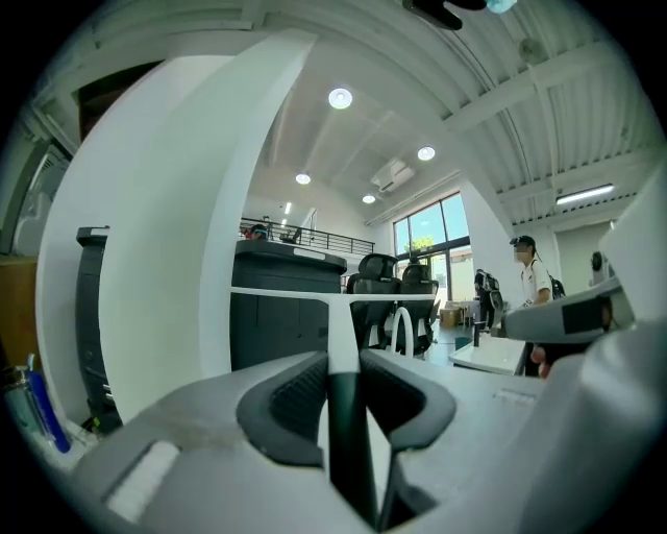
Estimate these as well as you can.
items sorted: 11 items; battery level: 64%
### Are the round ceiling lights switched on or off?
The round ceiling lights are switched on.

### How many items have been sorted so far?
So far, 11 items have been sorted.

### From the camera, how far is the surface at (447,302)? Roughly is fine.
~14 feet.

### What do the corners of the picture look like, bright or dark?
Dark, nearly black

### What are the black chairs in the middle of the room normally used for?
Sitting on

### Of the two, the surface at (367,373) and the point at pixel (341,332), which one is farther back?
The point at pixel (341,332).

